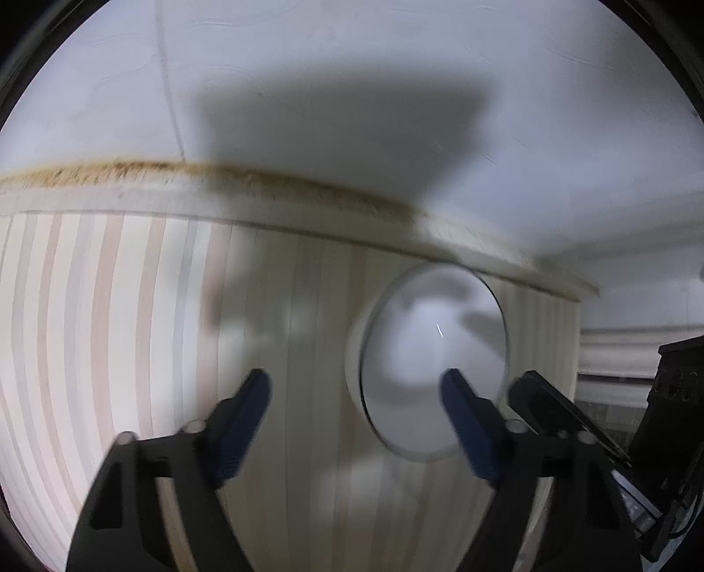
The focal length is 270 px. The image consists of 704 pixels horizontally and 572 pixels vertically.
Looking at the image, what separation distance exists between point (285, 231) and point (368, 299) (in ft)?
0.25

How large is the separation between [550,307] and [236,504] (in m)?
0.44

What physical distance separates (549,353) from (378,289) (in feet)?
1.00

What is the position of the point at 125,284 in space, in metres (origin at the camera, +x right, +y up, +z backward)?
(-0.144, 0.008, -0.126)

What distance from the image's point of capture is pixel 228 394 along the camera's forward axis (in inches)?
5.98

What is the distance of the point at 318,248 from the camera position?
7.13 inches

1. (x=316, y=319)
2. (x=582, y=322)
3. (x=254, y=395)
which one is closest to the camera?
(x=254, y=395)

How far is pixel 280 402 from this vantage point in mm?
166

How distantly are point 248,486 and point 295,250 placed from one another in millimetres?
175

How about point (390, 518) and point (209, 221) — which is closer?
point (209, 221)

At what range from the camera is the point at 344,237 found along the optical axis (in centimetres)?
18.3

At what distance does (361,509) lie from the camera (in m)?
0.18

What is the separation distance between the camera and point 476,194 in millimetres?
133

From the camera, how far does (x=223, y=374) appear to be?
15.1 centimetres

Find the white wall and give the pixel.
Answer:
[352,88]

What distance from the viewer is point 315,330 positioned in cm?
17.8

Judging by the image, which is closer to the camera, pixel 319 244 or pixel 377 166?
pixel 377 166

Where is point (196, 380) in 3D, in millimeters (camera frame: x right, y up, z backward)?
(-98, -52, -144)
